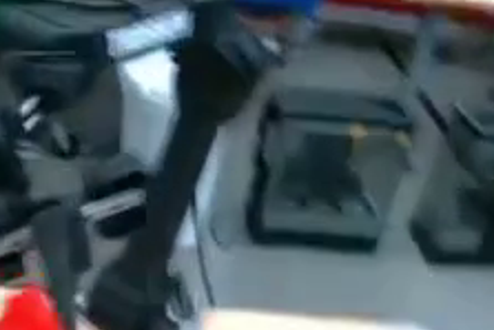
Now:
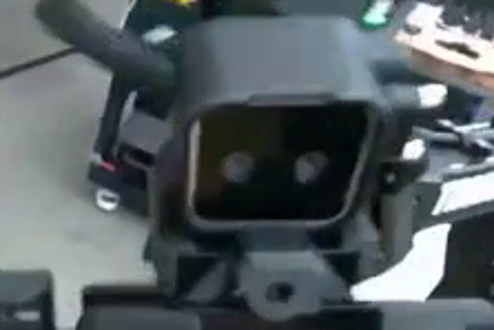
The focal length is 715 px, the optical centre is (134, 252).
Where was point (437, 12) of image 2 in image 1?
out of view
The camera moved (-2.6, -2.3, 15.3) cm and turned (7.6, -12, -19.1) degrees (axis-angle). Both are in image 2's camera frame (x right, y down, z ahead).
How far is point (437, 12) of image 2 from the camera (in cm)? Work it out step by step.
In image 1: out of view, so can't triangulate
Estimated depth ~ 267.1 cm
